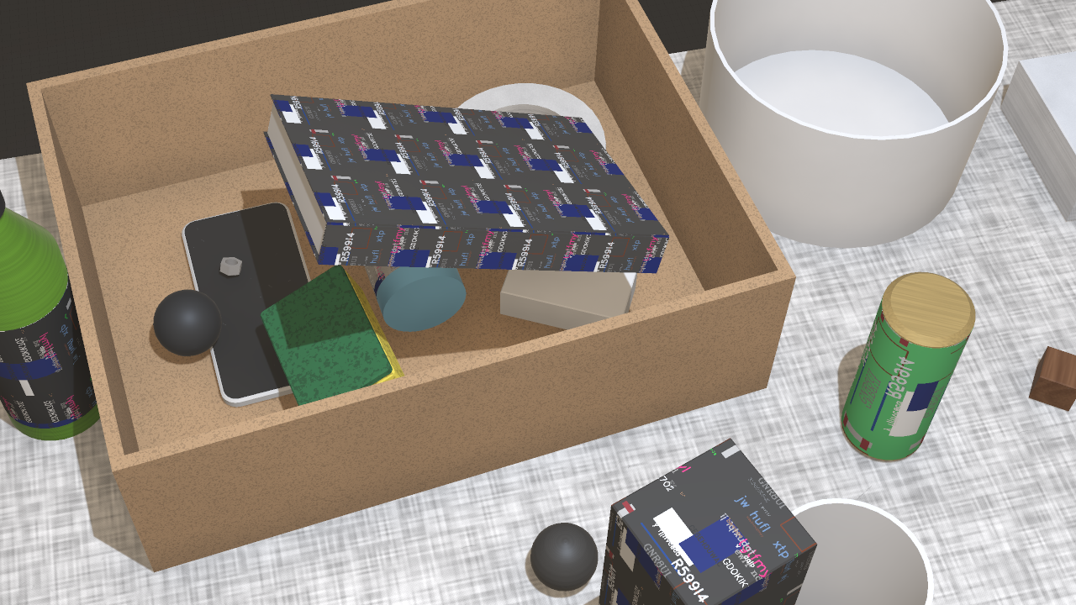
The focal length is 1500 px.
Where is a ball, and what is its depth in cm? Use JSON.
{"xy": [564, 556], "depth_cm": 86.0}
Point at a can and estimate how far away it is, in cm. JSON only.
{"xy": [907, 364], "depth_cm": 85.7}
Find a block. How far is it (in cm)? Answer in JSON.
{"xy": [566, 296], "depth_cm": 98.0}
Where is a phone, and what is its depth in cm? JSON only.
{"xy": [246, 293], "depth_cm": 99.8}
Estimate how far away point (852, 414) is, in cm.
93.1
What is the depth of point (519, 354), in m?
0.843
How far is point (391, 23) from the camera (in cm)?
101.4
